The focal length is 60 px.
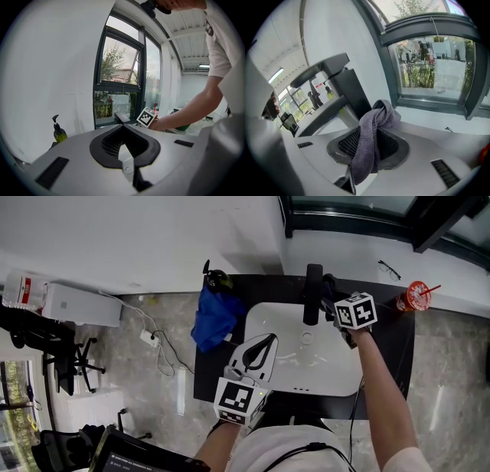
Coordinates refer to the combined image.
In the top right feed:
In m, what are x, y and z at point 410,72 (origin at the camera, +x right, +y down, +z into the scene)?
(0.398, -0.247, 0.451)

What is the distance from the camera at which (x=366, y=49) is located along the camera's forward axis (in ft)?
0.881

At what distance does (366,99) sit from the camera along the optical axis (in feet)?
0.378

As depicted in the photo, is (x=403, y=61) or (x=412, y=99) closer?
(x=403, y=61)

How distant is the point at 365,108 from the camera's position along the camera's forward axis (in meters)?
0.115

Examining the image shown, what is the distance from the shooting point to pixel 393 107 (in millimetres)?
558

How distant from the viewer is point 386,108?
0.362 feet

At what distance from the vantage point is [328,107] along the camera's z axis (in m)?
0.071

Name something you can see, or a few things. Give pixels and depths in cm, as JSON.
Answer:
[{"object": "black faucet", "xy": [345, 90], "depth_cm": 8.4}, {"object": "grey cloth", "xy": [376, 118], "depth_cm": 10.2}]

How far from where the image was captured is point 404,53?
368mm

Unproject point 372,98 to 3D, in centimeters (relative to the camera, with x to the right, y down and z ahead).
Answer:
(2.7, -0.2, 35.4)

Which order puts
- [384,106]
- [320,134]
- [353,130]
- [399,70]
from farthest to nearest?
[399,70], [320,134], [384,106], [353,130]

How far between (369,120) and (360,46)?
0.349 meters

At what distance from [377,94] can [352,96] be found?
0.297 meters

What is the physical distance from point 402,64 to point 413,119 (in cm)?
49.9

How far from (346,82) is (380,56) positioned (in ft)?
1.300

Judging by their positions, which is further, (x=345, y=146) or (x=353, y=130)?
(x=353, y=130)

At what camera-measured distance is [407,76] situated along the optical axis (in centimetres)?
49.5
